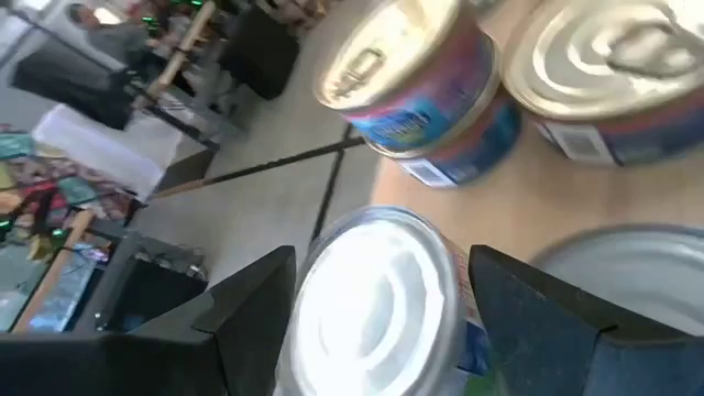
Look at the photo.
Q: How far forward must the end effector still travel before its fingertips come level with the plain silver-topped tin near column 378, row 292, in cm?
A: 1.2 cm
